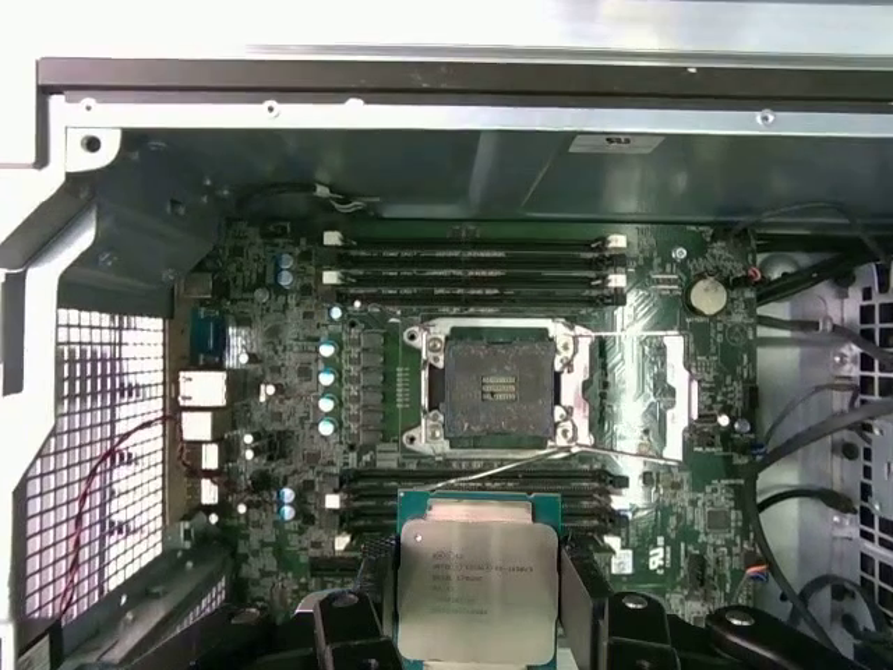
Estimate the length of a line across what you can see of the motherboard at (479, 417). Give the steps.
Physical span ≈ 28.3 cm
Edges: (232, 413), (753, 423)
Span in pixels = √((753 - 232)² + (423 - 413)²) = 521 px
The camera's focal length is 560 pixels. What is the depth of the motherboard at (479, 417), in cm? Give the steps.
Distance = focal length × physical span / span in pixels = 560 × 28.3 / 521 = 30.4 cm
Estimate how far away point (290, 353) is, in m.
0.30
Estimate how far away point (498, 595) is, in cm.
14.8
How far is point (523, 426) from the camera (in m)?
0.30
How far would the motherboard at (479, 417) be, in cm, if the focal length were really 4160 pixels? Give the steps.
Distance = focal length × physical span / span in pixels = 4160 × 28.3 / 521 = 226.0 cm
